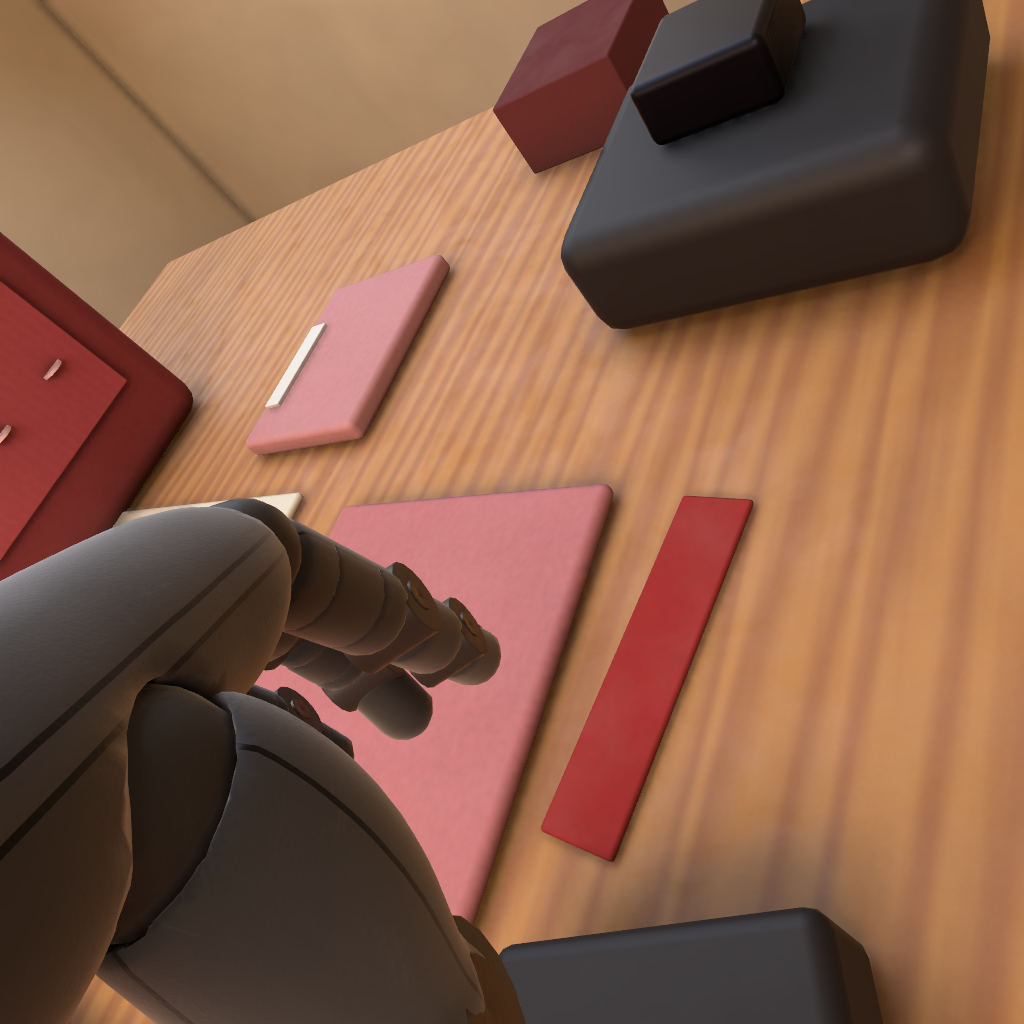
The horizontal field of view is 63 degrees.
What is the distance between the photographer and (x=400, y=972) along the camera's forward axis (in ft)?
0.285

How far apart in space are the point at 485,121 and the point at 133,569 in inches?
36.99

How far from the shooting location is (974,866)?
0.271 metres

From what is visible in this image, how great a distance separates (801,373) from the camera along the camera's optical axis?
439 mm

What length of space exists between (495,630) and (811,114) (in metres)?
0.312

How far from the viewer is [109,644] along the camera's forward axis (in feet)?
0.267

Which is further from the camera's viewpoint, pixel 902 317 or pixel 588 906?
pixel 902 317

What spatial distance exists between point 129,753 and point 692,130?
19.17 inches

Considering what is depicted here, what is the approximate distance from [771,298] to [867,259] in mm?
66

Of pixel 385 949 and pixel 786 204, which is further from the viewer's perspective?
pixel 786 204

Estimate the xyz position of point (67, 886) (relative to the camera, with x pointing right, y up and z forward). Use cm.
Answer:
(-3.4, -2.8, 6.3)

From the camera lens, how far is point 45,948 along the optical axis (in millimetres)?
60

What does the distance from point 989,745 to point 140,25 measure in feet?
9.137

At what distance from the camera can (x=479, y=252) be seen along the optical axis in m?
0.743

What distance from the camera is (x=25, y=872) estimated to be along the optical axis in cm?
6.0

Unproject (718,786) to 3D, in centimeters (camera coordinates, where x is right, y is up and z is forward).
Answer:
(8.3, -11.0, 33.5)

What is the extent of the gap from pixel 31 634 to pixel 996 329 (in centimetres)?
42.0

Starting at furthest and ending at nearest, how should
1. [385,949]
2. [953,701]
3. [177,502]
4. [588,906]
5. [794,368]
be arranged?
[177,502]
[794,368]
[588,906]
[953,701]
[385,949]

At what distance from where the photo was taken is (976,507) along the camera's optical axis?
0.341 meters

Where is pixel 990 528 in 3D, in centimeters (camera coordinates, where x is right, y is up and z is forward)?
(19.1, -0.7, 33.3)

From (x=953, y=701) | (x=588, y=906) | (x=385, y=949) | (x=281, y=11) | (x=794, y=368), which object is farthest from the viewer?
(x=281, y=11)

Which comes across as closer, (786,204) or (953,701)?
(953,701)

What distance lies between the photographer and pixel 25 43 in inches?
92.31
